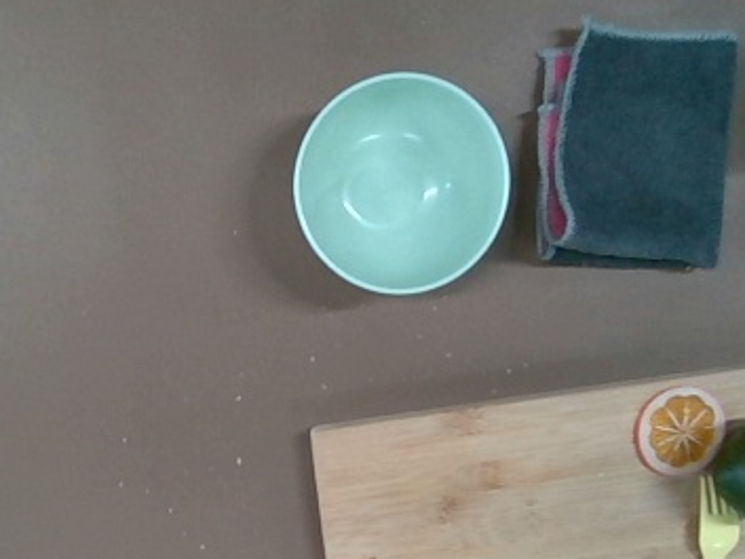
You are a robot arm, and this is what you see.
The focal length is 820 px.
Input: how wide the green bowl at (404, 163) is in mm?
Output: approx. 117 mm
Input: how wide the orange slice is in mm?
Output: approx. 55 mm
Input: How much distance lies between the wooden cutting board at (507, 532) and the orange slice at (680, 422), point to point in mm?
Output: approx. 127 mm
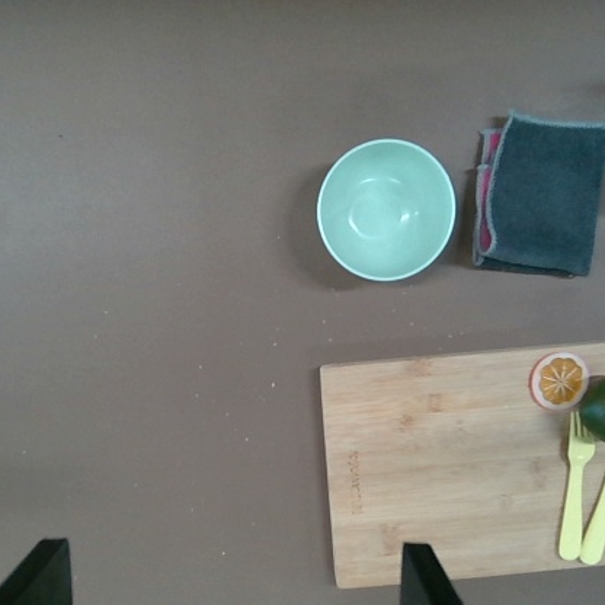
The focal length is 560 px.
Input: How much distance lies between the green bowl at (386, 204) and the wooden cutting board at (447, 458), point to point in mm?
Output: approx. 255 mm
